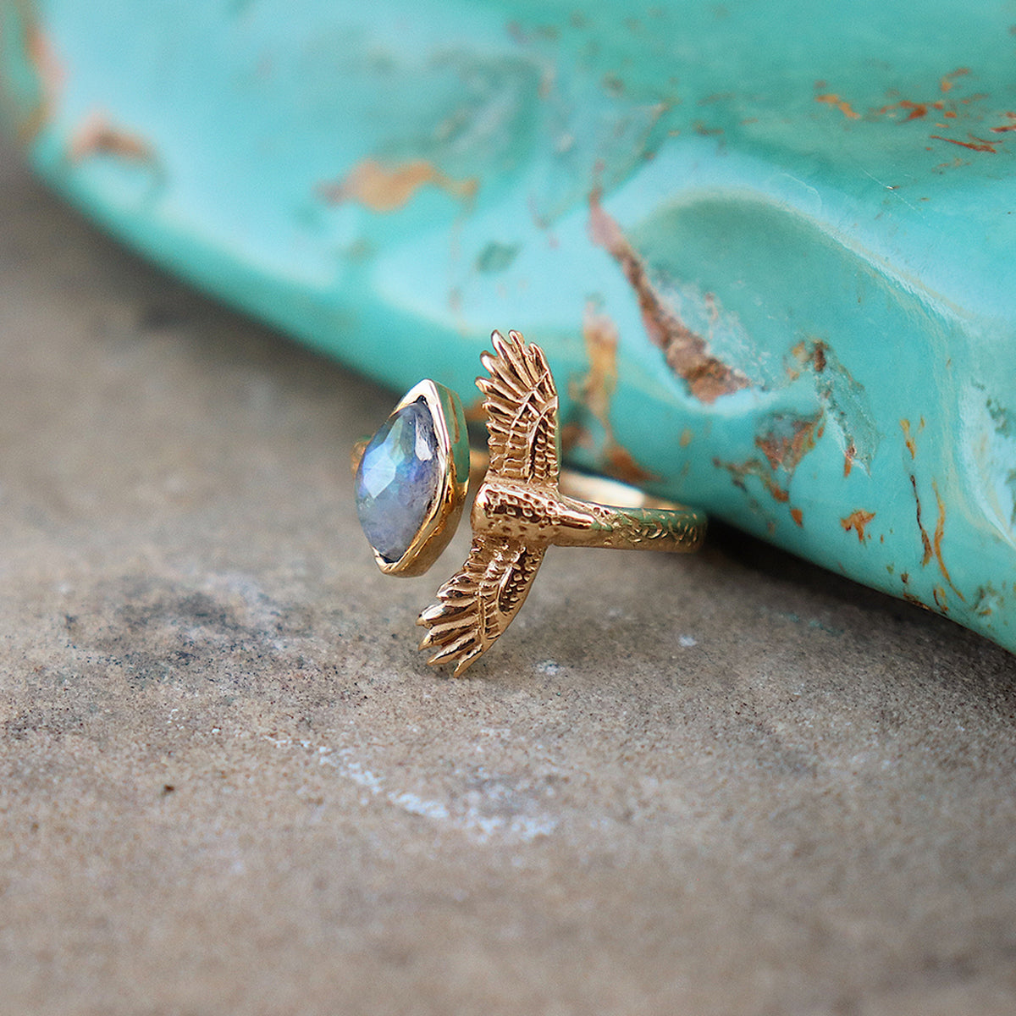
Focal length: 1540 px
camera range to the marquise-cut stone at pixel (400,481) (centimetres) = 9
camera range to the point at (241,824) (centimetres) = 8
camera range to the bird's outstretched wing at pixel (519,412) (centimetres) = 9
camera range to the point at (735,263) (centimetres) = 10
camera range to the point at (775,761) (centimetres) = 9
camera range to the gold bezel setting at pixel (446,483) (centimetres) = 9
